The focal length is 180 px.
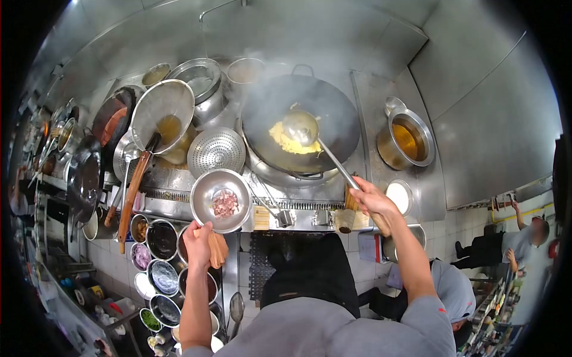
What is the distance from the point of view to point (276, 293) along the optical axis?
0.531 m

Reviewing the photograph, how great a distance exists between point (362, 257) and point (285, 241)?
684 mm

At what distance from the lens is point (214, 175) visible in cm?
42.7

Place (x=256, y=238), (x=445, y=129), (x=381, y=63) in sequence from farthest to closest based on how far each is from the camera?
(x=256, y=238), (x=381, y=63), (x=445, y=129)

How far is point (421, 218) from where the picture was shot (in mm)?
738

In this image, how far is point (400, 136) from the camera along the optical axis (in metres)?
0.749

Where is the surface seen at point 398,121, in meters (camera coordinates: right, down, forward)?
(0.541, -0.287, 0.743)

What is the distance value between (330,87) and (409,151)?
0.482m

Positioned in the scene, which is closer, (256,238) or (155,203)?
(155,203)

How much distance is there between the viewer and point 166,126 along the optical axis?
553 mm

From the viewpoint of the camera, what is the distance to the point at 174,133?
0.552 meters

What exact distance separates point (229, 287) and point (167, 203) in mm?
715

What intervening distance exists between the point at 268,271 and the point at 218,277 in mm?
787

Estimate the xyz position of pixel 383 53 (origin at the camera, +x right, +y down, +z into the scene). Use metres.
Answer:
(0.551, -0.730, 0.760)

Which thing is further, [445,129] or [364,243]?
[364,243]

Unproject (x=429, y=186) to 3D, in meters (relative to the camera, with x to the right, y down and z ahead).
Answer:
(0.698, 0.034, 0.706)

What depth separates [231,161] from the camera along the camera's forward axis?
724 millimetres

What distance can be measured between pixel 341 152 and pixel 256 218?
1.275 ft

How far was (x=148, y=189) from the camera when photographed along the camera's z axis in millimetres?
684

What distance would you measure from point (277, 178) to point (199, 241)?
46.3 centimetres

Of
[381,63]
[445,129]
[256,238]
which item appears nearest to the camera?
[445,129]

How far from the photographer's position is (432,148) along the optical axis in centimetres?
65.7

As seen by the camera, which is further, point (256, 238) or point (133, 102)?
point (256, 238)
